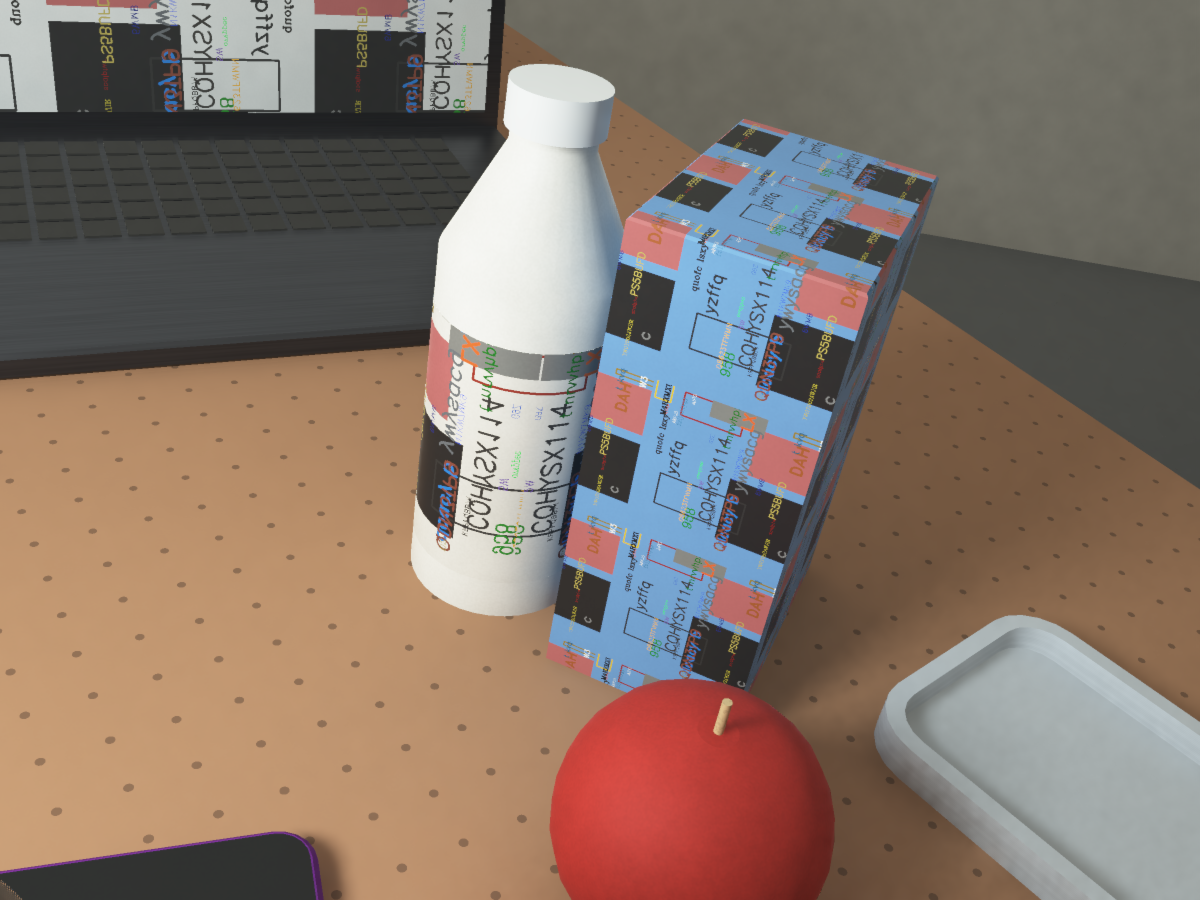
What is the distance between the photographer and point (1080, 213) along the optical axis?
274.8cm

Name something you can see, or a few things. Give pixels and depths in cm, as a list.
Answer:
- bottle [517,350]: 35.5 cm
- laptop [233,175]: 63.6 cm

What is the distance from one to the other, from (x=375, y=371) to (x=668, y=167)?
1.058 feet

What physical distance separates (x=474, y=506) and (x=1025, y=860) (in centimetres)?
19.5

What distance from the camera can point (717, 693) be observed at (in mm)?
309

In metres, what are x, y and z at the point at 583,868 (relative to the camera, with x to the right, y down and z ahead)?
(-0.004, 0.100, 0.291)

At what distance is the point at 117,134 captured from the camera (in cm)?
65.7

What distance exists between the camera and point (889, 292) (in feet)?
1.154

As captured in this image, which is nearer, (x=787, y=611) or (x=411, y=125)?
(x=787, y=611)

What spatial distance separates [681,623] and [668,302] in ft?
0.344

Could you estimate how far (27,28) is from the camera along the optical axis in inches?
24.57

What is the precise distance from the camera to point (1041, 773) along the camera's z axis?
38.9 centimetres

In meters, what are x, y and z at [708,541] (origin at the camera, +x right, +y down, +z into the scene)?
(0.031, 0.026, 0.351)

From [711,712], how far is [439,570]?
13.9cm

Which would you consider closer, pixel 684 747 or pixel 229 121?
pixel 684 747

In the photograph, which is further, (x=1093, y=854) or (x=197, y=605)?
(x=197, y=605)

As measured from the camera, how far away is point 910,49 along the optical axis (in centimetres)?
256.7

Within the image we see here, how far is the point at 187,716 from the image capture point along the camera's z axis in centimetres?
35.8
